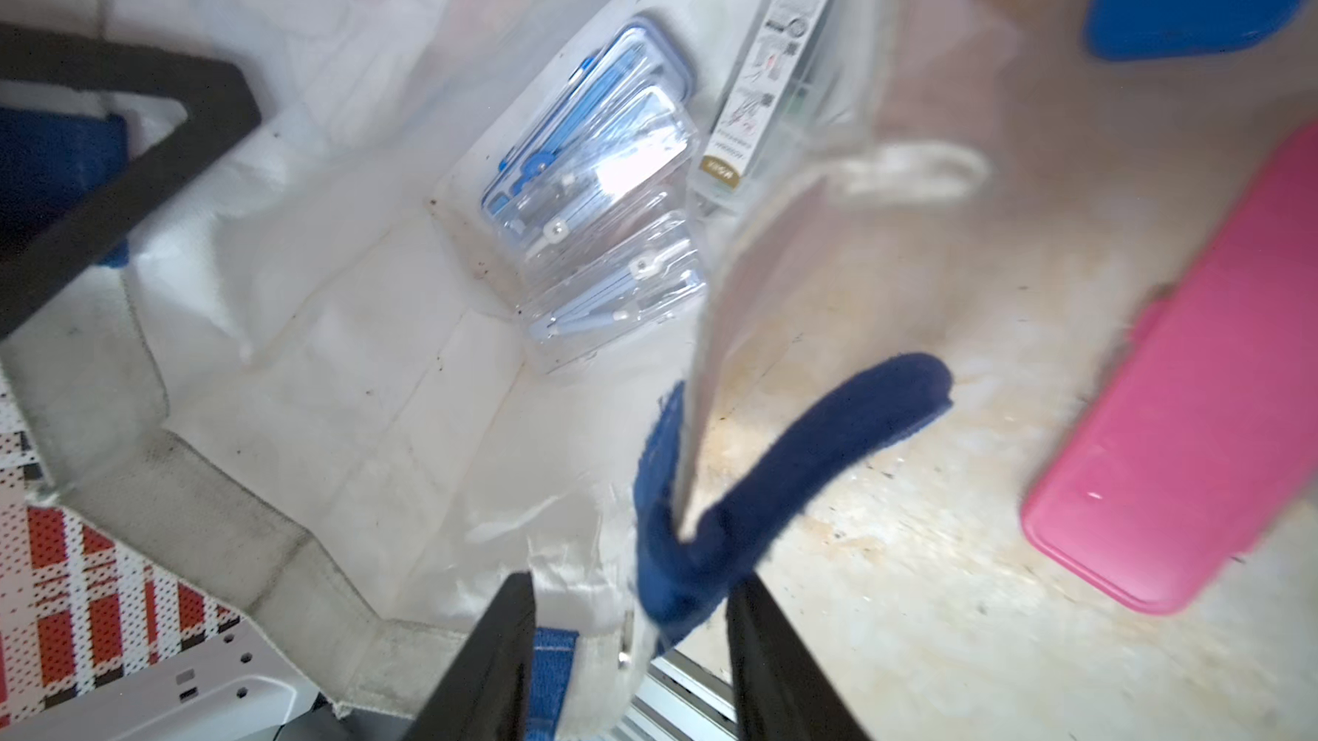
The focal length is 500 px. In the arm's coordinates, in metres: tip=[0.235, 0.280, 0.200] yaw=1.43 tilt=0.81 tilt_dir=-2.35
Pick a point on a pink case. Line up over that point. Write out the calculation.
Pink case: pixel (1193, 451)
Where the gripper would land: (871, 436)
Offset right in the picture ≈ 0.104 m
Offset up in the picture ≈ 0.011 m (measured in the arm's xy plane; from this camera angle, the point appears below the landing spot)
Picture right, in the arm's axes = (cos(yaw), sin(yaw)) = (cos(1.43), sin(1.43)) = (0.140, 0.990)
Picture up, in the arm's axes = (-sin(yaw), cos(yaw)) = (-0.990, 0.140)
Move = offset right * picture right + offset up * picture up = 0.104 * (0.140, 0.990) + 0.011 * (-0.990, 0.140) = (0.004, 0.104) m
New position = tip + move = (0.235, 0.280) + (0.004, 0.104) = (0.239, 0.384) m
Length of the move = sqrt(0.004^2 + 0.104^2) = 0.104 m
Lined up to begin with (within 0.02 m)? 0.104 >= 0.02, so no
